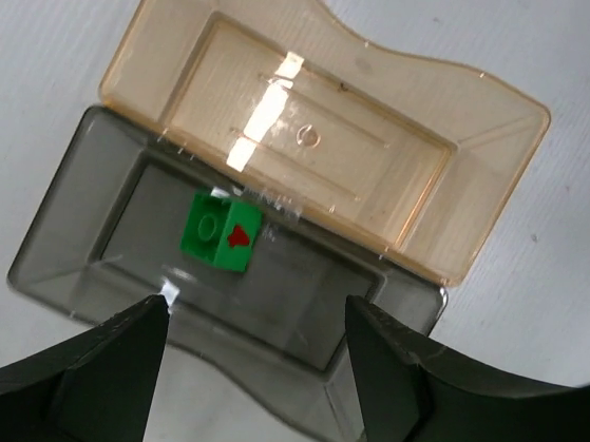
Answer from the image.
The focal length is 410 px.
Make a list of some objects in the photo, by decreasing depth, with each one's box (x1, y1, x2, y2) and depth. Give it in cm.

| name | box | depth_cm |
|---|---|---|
| clear orange plastic bin | [100, 0, 550, 286] | 22.3 |
| green toy block | [180, 194, 262, 272] | 19.9 |

